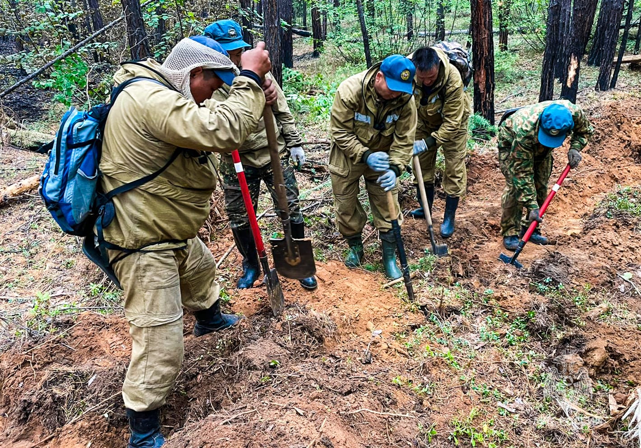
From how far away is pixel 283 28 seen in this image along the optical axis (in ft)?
28.6

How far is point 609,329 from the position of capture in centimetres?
349

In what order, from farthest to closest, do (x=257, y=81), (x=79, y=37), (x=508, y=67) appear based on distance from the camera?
(x=508, y=67)
(x=79, y=37)
(x=257, y=81)

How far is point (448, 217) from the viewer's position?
546cm

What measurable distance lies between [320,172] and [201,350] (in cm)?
410

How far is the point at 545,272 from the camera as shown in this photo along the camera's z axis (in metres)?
4.27

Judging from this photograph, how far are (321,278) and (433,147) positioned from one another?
2.30 meters

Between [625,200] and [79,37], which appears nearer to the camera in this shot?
[625,200]

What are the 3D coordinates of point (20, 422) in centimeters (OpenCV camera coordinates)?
(-196, 129, 281)

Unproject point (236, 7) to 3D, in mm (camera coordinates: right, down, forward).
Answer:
(-1529, -3945, 7863)

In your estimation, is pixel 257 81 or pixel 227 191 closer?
pixel 257 81

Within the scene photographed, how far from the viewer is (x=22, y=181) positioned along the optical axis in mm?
6004

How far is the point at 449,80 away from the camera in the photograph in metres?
4.83

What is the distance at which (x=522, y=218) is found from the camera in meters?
5.42

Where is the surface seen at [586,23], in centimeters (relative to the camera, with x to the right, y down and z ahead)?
(761, -575, 1233)

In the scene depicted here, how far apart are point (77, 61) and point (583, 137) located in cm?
704

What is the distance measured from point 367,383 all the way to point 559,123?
10.2ft

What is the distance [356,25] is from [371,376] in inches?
759

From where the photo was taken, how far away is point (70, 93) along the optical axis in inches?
243

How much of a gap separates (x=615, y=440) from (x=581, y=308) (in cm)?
140

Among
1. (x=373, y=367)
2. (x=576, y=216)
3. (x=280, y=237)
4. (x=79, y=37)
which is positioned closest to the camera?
(x=373, y=367)

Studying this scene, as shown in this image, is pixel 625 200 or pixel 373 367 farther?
pixel 625 200

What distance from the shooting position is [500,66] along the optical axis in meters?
12.7
